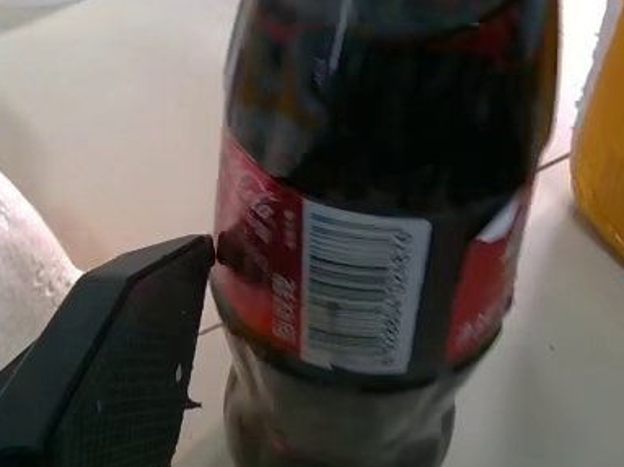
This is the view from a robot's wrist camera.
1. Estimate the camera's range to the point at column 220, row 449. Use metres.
Approximately 0.164 metres
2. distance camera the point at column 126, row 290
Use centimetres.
Approximately 7.7 centimetres
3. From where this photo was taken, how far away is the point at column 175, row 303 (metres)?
Approximately 0.089 metres
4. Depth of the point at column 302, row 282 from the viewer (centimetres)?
Approximately 9.3 centimetres
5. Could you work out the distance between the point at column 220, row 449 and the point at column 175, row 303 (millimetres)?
Approximately 87 millimetres
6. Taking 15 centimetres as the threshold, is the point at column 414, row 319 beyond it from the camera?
No
